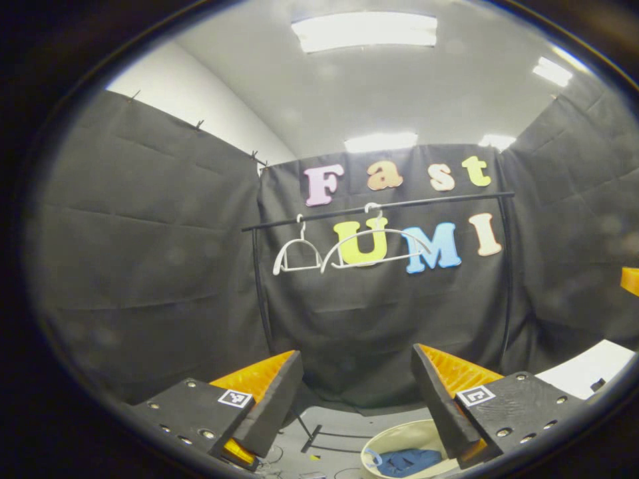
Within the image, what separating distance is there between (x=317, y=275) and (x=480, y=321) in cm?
106.1

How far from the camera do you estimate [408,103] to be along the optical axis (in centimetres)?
197.8

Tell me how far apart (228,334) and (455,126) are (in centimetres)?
351.2

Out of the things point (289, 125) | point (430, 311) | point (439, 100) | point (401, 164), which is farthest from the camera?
point (289, 125)

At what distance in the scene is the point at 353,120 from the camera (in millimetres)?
2532

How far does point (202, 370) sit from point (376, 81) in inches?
125.84

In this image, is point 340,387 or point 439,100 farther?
point 439,100

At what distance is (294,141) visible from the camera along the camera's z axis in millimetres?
3074

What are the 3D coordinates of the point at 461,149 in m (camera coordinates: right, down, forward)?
(1.020, -0.783, 1.186)

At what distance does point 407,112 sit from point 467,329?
2.816 metres

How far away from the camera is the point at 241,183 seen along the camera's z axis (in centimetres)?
152.4

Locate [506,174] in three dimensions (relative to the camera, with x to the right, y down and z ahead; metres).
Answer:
(1.296, -0.546, 1.000)

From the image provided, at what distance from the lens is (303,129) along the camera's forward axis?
278.3cm

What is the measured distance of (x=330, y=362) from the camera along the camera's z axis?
1.120 metres

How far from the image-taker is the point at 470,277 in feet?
3.225

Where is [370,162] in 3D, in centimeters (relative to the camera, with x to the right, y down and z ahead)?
(35.8, -64.9, 144.5)

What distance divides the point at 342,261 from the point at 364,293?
26.5 centimetres

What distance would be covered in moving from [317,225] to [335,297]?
556 millimetres

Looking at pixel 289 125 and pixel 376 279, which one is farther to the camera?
pixel 289 125

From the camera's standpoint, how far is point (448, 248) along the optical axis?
3.602 feet

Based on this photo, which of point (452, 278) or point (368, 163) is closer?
point (452, 278)

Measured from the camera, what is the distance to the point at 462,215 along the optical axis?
1.096 m

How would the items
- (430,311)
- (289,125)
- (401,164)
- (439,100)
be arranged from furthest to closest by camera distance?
(289,125), (439,100), (401,164), (430,311)
